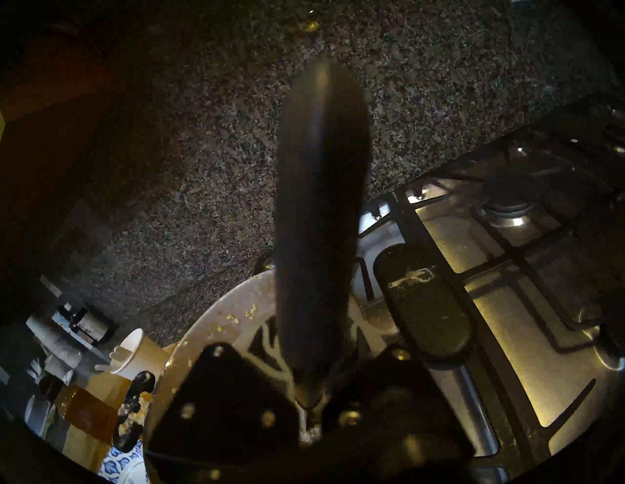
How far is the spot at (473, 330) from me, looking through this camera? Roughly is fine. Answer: Somewhere near 0.10m.
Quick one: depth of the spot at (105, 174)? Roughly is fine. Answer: About 0.48m from the camera.
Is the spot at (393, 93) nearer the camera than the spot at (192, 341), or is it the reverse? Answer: The spot at (192, 341) is in front.
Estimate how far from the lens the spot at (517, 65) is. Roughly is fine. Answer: 0.34m from the camera.
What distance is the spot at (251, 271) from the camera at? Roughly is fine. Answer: Approximately 0.56m.
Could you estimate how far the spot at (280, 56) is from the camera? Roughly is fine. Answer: The camera is 0.36m from the spot at (280, 56).
